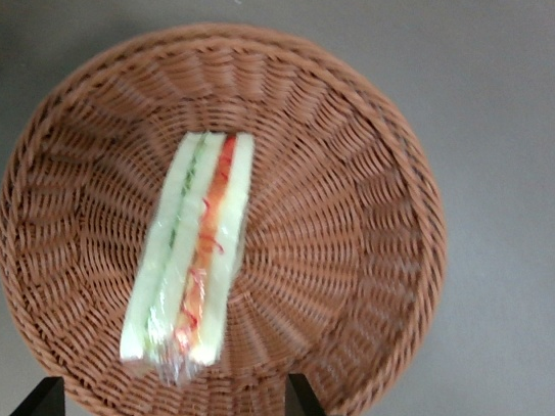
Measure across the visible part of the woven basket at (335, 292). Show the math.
Actual size ~ 29.1 cm
Edge pixels: (21, 333), (418, 143)
Apparent size = sqrt((418 - 21)**2 + (333 - 143)**2) = 440 px
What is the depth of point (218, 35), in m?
0.226
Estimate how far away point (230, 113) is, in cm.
27.5
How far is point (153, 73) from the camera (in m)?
0.244
